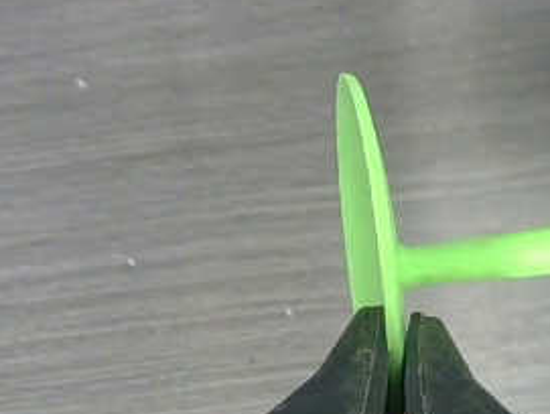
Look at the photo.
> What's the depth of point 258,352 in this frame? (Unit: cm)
32.6
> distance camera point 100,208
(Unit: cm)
33.2
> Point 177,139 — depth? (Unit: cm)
32.6
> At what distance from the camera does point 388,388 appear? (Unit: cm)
11.8
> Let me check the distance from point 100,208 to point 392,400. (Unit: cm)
23.3
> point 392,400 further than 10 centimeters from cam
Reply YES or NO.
YES
